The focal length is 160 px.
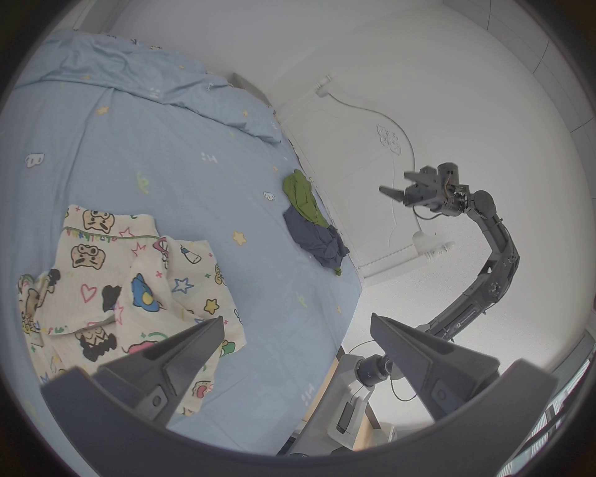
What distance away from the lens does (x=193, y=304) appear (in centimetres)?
18.4

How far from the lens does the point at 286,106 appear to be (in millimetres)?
1086

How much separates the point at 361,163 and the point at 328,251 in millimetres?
631

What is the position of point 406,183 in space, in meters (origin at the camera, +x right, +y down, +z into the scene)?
(0.611, -0.314, 0.773)

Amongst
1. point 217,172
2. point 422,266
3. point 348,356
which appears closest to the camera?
point 217,172

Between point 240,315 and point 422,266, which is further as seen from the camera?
point 422,266

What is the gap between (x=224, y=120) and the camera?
0.492 m

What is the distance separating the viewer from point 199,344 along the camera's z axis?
0.199 ft

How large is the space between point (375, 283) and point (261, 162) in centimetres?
90.2

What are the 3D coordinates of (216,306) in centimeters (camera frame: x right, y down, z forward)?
(-11.8, 9.8, 21.0)

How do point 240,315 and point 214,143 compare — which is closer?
point 240,315

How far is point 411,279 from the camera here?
80.2cm

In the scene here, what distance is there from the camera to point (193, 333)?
6.2cm

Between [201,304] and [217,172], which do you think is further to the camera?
[217,172]

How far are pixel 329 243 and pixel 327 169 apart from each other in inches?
22.84

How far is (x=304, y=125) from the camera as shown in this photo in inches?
40.67

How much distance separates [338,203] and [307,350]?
32.91 inches

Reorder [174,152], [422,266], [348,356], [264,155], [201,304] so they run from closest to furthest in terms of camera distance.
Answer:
[201,304]
[174,152]
[348,356]
[264,155]
[422,266]

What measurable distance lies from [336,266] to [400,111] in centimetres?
100.1

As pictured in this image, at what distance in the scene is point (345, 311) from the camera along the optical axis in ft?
1.979

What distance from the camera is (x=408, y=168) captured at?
2.469 ft

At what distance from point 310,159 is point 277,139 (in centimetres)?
34.3

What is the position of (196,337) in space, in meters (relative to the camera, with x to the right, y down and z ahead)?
(-0.047, 0.046, 0.061)
